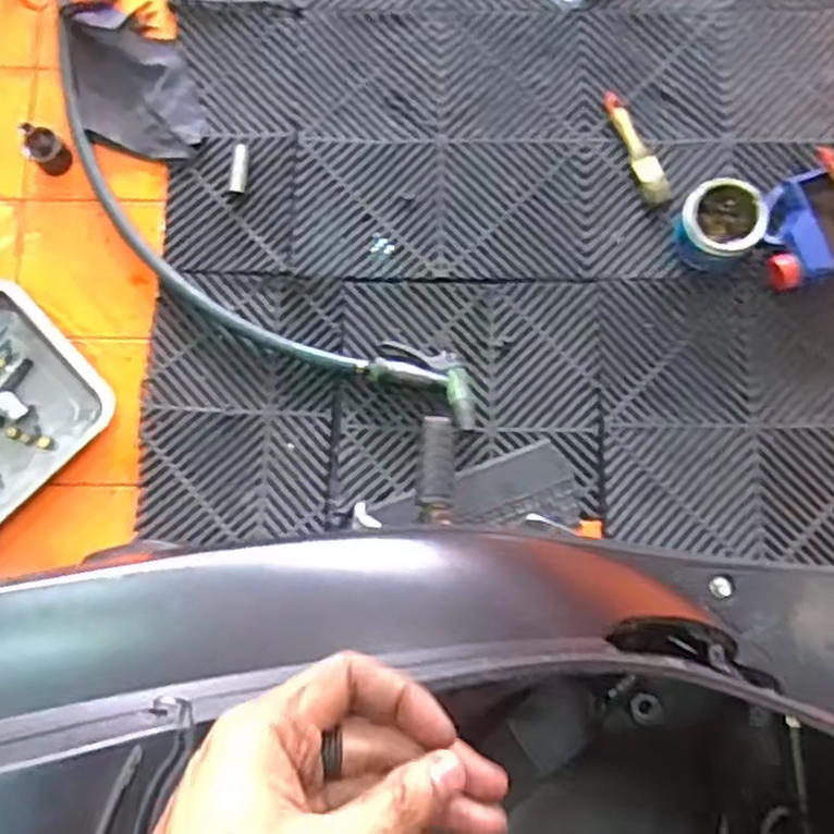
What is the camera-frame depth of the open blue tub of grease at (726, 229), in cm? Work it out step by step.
Opposite edges: (674, 223), (768, 223)
Actual span across the line of sight ≈ 12.7 cm
Span in pixels = 768 - 674 = 94 px
Focal length ≈ 820 px
Distance = focal length * actual span / span in pixels = 820 * 12.7 / 94 = 110.8 cm
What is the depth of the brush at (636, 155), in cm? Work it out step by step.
Opposite edges: (611, 92), (663, 204)
Actual span across the line of sight ≈ 17.7 cm
Span in pixels = sqrt((663 - 611)^2 + (204 - 92)^2) = 123 px
Distance = focal length * actual span / span in pixels = 820 * 17.7 / 123 = 118.0 cm
